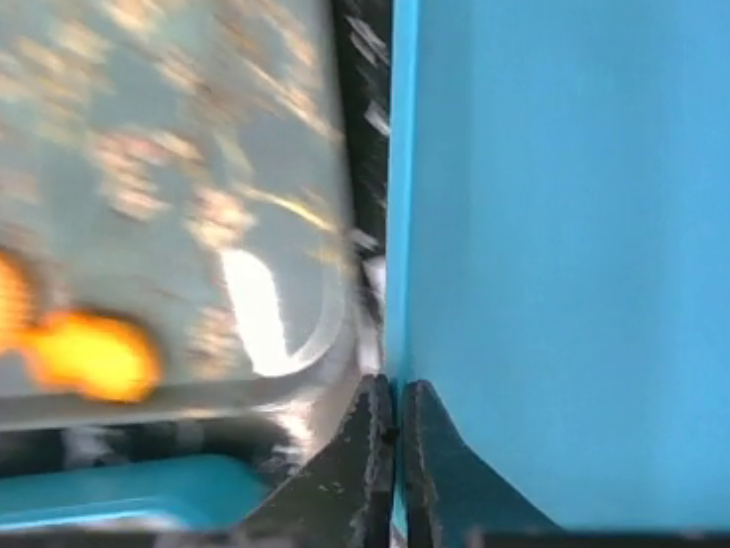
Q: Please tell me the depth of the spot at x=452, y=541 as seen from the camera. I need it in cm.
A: It's roughly 7.3 cm from the lens.
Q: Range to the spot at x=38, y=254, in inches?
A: Its depth is about 13.6 in.
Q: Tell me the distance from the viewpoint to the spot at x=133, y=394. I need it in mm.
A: 327 mm.
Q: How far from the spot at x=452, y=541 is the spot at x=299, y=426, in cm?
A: About 26.5 cm apart.
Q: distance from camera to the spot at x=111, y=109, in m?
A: Somewhere near 0.331 m.
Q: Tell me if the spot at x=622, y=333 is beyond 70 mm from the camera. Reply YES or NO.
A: YES
